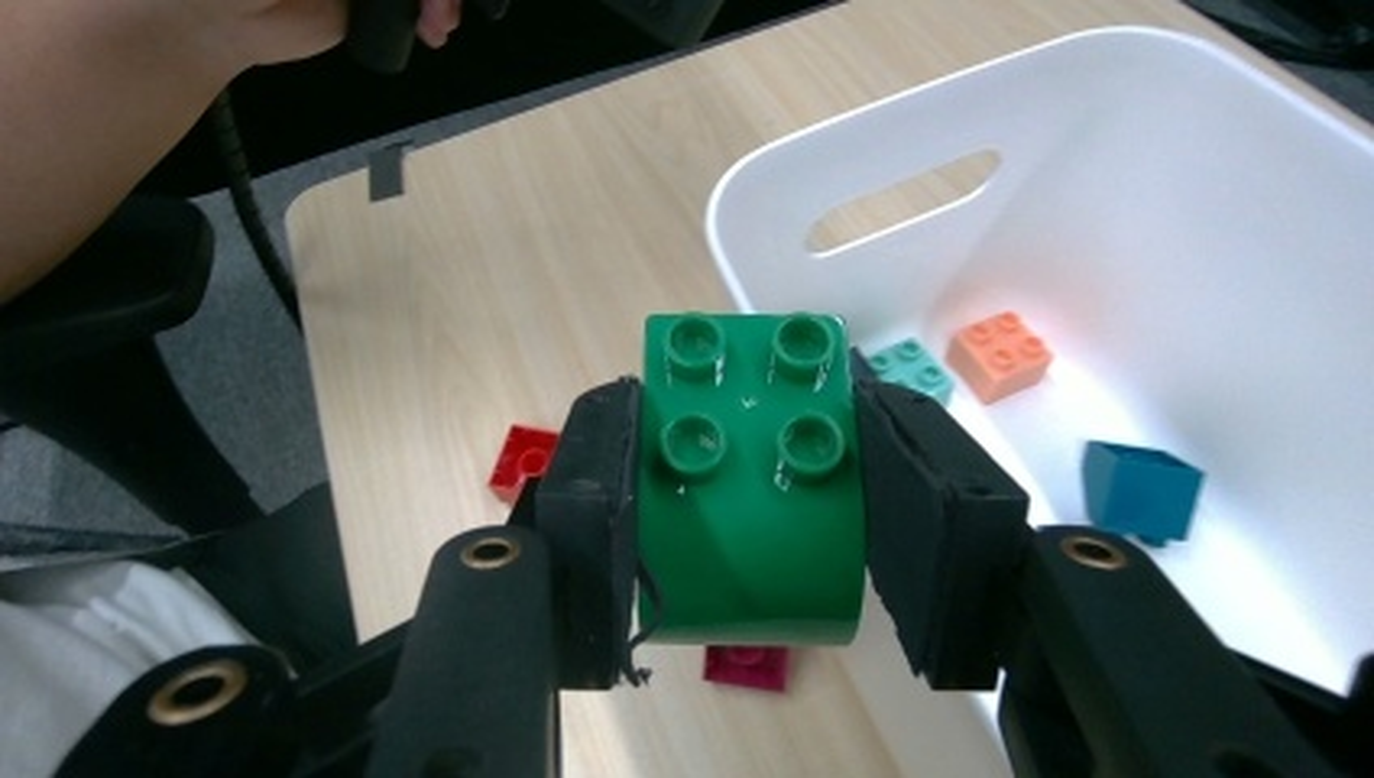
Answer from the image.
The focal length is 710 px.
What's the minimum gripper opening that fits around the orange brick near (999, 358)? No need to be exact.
4 centimeters
